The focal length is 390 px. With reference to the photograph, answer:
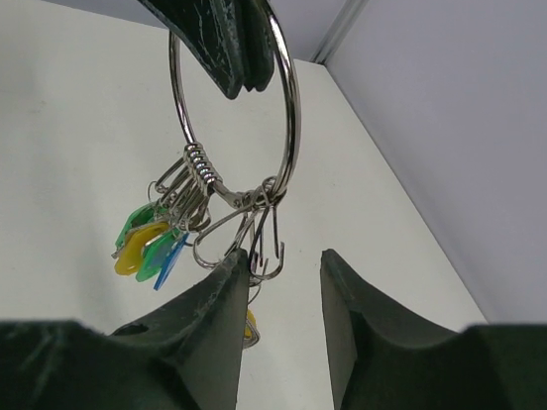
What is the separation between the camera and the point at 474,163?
0.647 metres

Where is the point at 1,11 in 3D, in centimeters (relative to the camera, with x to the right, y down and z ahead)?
(-36.0, -25.6, 52.6)

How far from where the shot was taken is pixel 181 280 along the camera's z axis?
0.410m

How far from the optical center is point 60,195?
1.332 ft

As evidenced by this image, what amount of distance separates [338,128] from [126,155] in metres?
0.428

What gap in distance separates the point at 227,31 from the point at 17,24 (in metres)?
0.553

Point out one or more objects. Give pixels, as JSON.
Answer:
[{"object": "ring", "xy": [291, 120]}]

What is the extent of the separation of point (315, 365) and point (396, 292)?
194 millimetres

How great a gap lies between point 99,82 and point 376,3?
585mm

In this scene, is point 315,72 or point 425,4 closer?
point 425,4

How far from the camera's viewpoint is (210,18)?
0.406 ft

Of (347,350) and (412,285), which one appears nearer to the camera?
(347,350)

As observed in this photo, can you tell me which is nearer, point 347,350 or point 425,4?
point 347,350

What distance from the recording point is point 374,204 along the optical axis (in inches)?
25.97

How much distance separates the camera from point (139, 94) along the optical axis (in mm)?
554

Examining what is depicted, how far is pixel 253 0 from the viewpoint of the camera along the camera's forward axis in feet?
0.384

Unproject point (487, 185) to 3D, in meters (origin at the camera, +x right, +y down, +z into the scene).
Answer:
(0.359, -0.032, 0.631)

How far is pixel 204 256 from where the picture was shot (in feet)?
1.448
